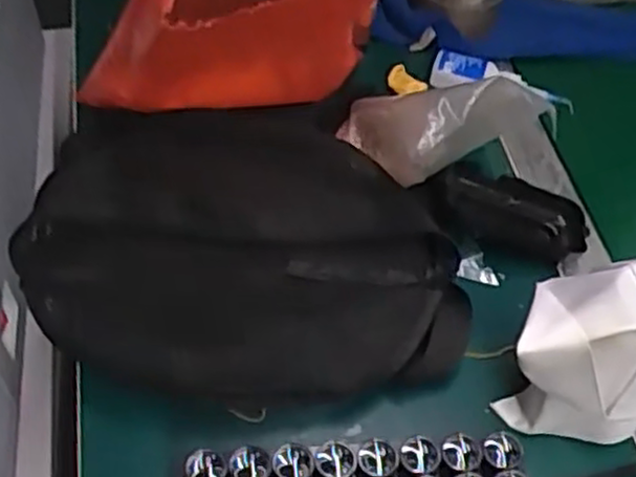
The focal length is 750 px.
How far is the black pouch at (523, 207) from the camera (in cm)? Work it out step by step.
Endpoints: (443, 188), (586, 237)
Actual span ≈ 11.3 cm
Apparent span = √((586 − 443)² + (237 − 188)²) = 151 px
Depth = focal length × actual span / apparent span = 750 × 11.3 / 151 = 56.1 cm
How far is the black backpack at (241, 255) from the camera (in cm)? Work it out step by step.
Endpoints: (10, 261), (458, 255)
Actual span ≈ 31.1 cm
Apparent span = √((458 − 10)² + (261 − 255)²) = 448 px
Depth = focal length × actual span / apparent span = 750 × 31.1 / 448 = 52.1 cm
